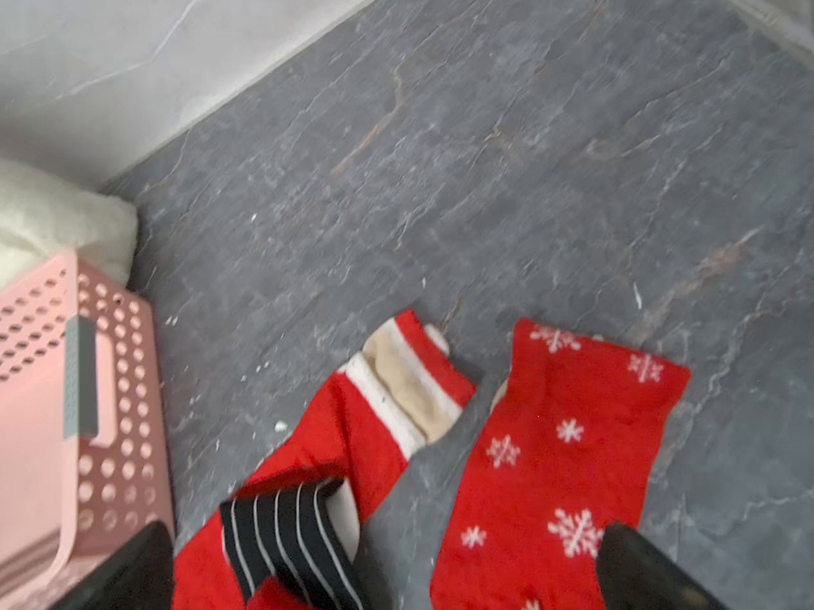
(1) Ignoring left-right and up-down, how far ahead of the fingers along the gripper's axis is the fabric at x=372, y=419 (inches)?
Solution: Roughly 5.7 in ahead of the tips.
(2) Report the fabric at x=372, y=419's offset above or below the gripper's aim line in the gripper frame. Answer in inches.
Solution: Shift 3.7 in down.
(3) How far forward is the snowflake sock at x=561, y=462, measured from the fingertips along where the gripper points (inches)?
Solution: 3.6 in from the fingertips.
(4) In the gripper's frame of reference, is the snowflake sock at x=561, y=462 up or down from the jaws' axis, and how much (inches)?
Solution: Shift 2.9 in down.
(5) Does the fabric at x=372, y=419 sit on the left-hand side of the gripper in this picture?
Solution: Yes.
